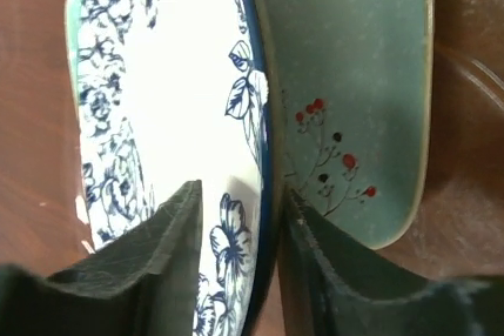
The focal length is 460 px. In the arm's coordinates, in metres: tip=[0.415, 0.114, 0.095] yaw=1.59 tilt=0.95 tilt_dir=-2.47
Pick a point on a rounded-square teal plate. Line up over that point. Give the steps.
Rounded-square teal plate: pixel (355, 21)
Spot straight below the gripper: (236, 189)
Error right in the picture ≈ 0.009 m
Error up in the picture ≈ 0.055 m
Picture right, in the arm's axes = (cos(yaw), sin(yaw)) = (cos(1.59), sin(1.59)) = (-0.019, 1.000)
Picture up, in the arm's axes = (-sin(yaw), cos(yaw)) = (-1.000, -0.019)
Move = error right × picture right + error up × picture up = 0.009 × (-0.019, 1.000) + 0.055 × (-1.000, -0.019) = (-0.055, 0.008) m
Goal = tip + move = (0.415, 0.114) + (-0.055, 0.008) = (0.360, 0.122) m
Distance to move = √((-0.055)² + 0.008²) = 0.056 m
Lined up before moving (within 0.02 m)? 0.056 ≥ 0.02, so no
